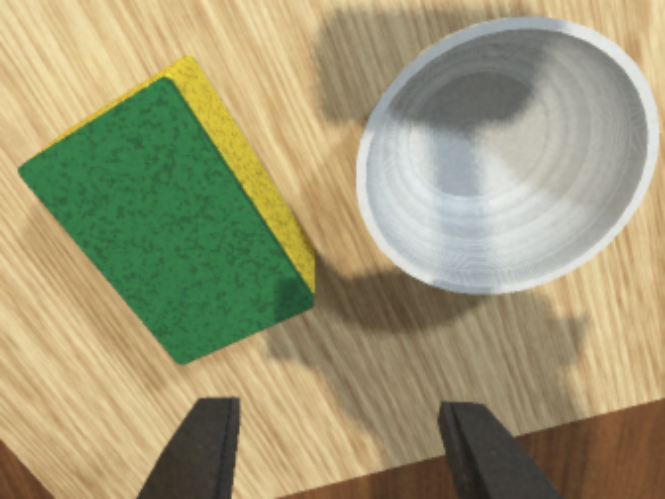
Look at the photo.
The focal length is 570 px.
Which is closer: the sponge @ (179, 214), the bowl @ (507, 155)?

The sponge.

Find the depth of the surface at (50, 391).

26.3 cm.

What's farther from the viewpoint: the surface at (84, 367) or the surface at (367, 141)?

The surface at (84, 367).

